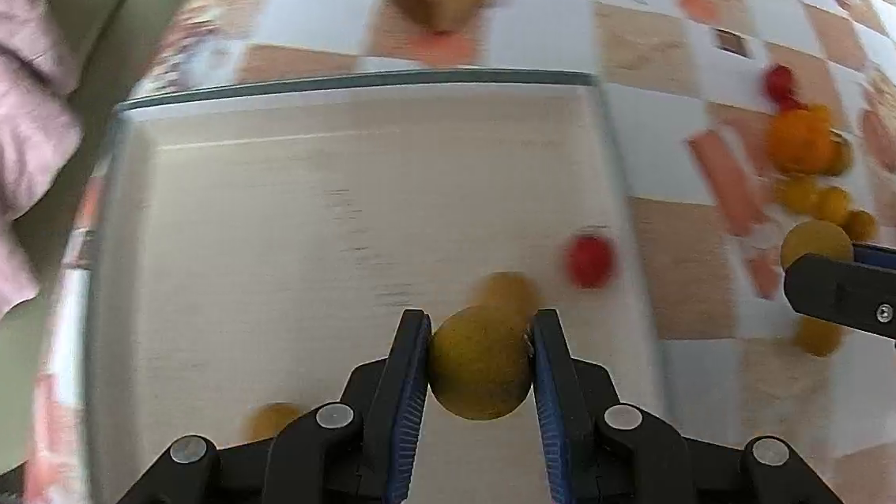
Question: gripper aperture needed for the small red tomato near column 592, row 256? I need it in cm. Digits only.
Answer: 1.9

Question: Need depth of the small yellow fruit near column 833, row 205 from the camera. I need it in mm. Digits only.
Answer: 217

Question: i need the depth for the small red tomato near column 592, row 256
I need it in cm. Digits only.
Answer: 18.7

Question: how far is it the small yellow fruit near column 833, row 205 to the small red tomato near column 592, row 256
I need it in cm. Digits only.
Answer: 15.3

